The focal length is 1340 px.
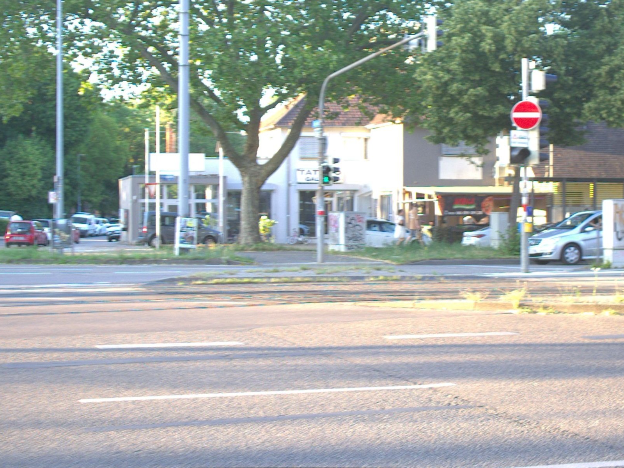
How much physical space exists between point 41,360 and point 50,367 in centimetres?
34

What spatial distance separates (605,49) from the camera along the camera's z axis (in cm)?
4195

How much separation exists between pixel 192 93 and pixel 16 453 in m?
41.9

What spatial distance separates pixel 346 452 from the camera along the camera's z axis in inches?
285

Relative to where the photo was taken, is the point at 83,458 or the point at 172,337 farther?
the point at 172,337

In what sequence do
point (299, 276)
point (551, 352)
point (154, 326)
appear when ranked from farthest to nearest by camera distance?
1. point (299, 276)
2. point (154, 326)
3. point (551, 352)

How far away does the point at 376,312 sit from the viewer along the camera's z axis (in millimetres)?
14675

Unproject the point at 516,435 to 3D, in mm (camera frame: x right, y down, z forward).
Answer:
(1191, 1165, 7813)

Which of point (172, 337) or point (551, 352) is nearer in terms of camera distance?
point (551, 352)

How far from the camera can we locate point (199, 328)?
1276cm

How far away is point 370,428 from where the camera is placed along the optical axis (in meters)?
7.92

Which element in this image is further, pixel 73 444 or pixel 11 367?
pixel 11 367

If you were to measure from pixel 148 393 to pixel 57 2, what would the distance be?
36263 millimetres

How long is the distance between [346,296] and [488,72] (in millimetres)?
27837

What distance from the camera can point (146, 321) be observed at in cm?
1332

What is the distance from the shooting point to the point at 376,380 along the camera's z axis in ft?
32.2

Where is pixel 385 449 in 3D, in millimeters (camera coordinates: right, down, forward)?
(403, 1172, 7334)

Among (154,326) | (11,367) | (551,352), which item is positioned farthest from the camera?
(154,326)

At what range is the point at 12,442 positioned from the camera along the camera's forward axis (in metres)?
7.26

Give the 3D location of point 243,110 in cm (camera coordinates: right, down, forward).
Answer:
(-243, -433, 4713)

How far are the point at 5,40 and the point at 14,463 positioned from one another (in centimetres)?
4074

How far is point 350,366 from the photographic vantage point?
34.6 ft

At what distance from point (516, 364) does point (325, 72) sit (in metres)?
33.6
